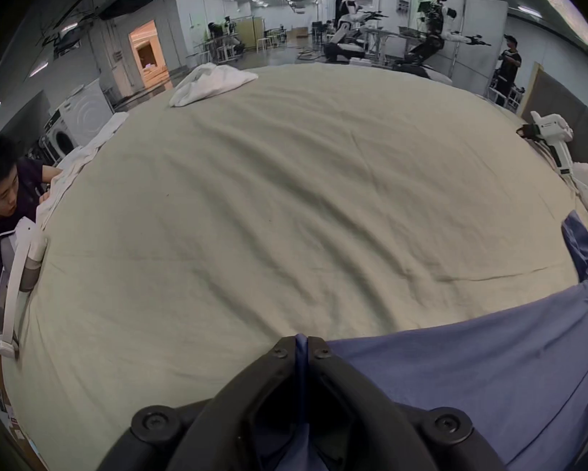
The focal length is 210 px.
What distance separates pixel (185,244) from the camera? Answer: The camera is 159 mm from pixel (185,244).
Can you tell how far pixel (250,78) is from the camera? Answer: 466 mm, roughly.
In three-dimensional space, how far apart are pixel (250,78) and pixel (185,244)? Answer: Just about 547 mm.
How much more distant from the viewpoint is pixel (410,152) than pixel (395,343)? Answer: By about 106 mm.
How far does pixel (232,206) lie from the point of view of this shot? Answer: That's 178 mm.
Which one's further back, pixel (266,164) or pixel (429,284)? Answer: The more distant is pixel (266,164).
